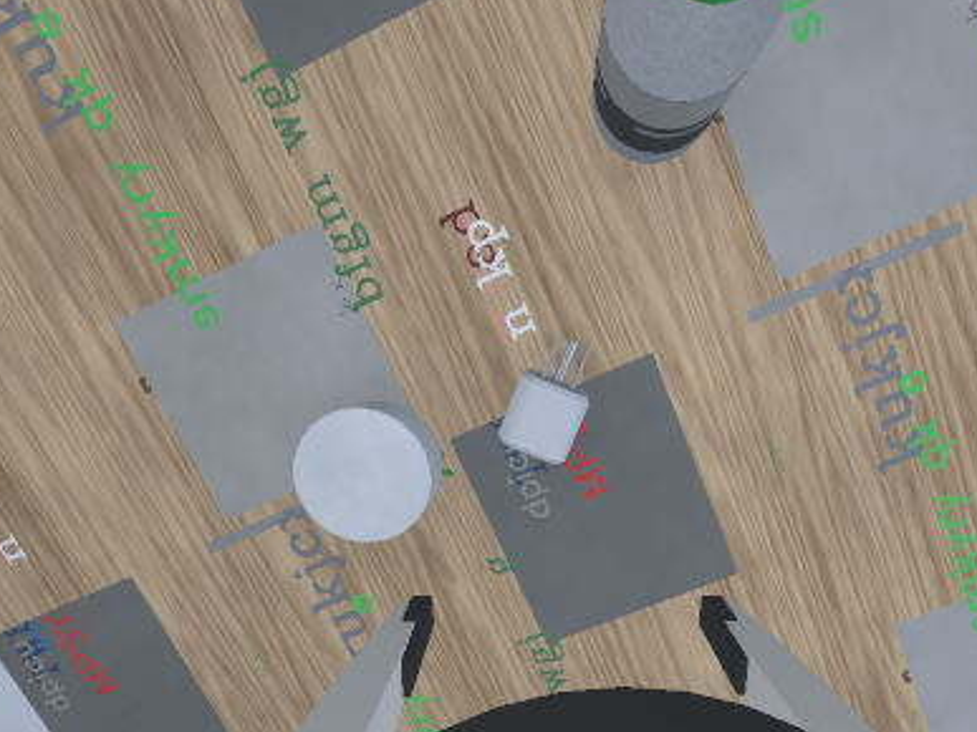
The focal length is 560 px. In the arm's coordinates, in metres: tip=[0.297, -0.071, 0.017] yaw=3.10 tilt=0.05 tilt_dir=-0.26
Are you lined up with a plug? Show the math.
Plug: at (546, 410)
Spot straight below the gripper: (565, 495)
Error right in the image ≈ -0.009 m
Error up in the image ≈ 0.046 m
Image right, in the arm's axes = (cos(yaw), sin(yaw)) = (cos(3.10), sin(3.10)) = (-0.999, 0.042)
Image up, in the arm's axes = (-sin(yaw), cos(yaw)) = (-0.042, -0.999)
Move = error right × image right + error up × image up = -0.009 × (-0.999, 0.042) + 0.046 × (-0.042, -0.999) = (0.007, -0.046) m
New position = tip + move = (0.297, -0.071) + (0.007, -0.046) = (0.304, -0.117) m
Length of the move = √(0.007² + (-0.046)²) = 0.047 m
Lined up (within 0.02 m)? 0.047 ≥ 0.02, so no
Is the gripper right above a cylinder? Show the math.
Cylinder: at (367, 470)
Spot straight below the gripper: (565, 495)
Error right in the image ≈ -0.086 m
Error up in the image ≈ 0.016 m
Image right, in the arm's axes = (cos(yaw), sin(yaw)) = (cos(3.10), sin(3.10)) = (-0.999, 0.042)
Image up, in the arm's axes = (-sin(yaw), cos(yaw)) = (-0.042, -0.999)
Move = error right × image right + error up × image up = -0.086 × (-0.999, 0.042) + 0.016 × (-0.042, -0.999) = (0.085, -0.020) m
New position = tip + move = (0.297, -0.071) + (0.085, -0.020) = (0.382, -0.091) m
Length of the move = √(0.085² + (-0.020)²) = 0.087 m
Lined up (within 0.02 m)? 0.087 ≥ 0.02, so no
